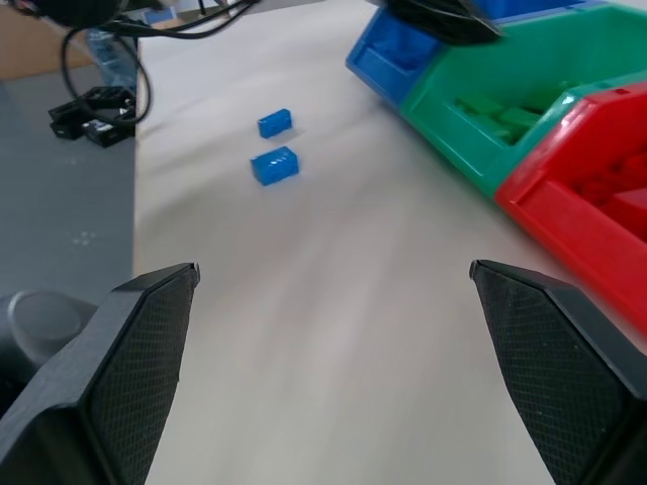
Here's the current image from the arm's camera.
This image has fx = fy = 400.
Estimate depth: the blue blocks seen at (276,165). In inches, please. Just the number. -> 12
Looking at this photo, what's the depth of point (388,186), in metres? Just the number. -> 0.28
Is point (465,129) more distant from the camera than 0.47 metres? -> No.
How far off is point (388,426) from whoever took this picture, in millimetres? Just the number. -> 165
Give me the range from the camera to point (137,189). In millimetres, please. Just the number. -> 314
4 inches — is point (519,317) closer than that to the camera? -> Yes.
